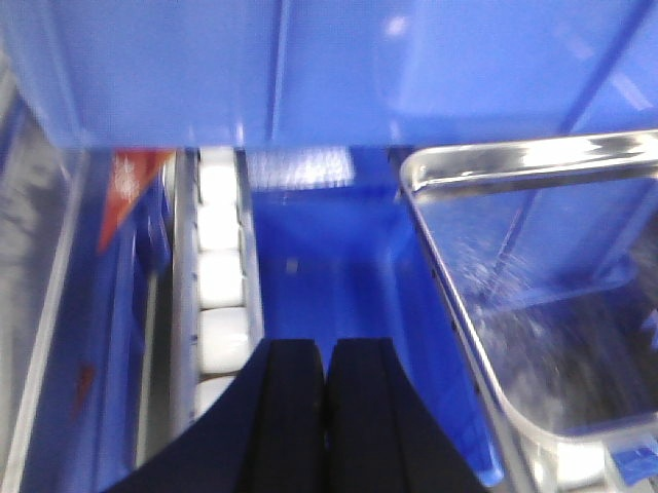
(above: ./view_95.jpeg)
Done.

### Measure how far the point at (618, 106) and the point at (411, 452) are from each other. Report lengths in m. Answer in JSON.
{"answer_m": 0.327}

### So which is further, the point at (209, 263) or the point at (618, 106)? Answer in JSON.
{"answer": "point at (618, 106)"}

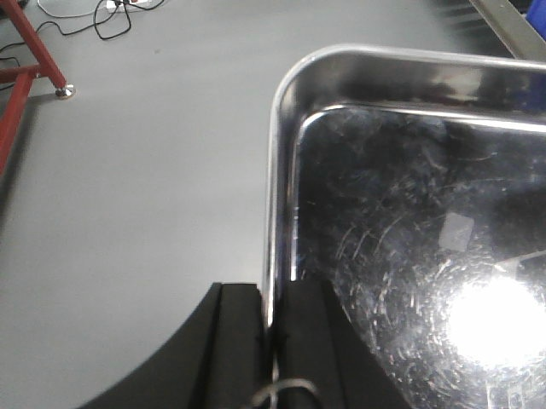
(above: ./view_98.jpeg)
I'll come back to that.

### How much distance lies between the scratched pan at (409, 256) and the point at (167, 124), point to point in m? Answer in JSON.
{"answer_m": 1.472}

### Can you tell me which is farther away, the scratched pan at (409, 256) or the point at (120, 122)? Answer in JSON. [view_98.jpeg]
{"answer": "point at (120, 122)"}

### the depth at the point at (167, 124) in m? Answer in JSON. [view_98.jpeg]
{"answer_m": 1.552}

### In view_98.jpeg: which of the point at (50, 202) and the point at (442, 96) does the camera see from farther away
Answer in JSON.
{"answer": "point at (50, 202)"}

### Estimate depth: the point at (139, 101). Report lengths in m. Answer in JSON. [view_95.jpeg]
{"answer_m": 0.263}

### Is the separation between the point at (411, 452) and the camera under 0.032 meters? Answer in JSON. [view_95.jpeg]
{"answer": false}

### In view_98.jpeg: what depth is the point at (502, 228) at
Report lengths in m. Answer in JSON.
{"answer_m": 0.175}

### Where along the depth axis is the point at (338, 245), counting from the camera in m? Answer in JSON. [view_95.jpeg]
{"answer_m": 0.924}

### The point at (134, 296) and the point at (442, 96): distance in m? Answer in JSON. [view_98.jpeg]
{"answer_m": 1.272}

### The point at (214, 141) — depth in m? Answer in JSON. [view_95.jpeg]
{"answer_m": 0.294}

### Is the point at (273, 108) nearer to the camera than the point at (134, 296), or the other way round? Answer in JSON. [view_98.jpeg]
{"answer": "point at (273, 108)"}

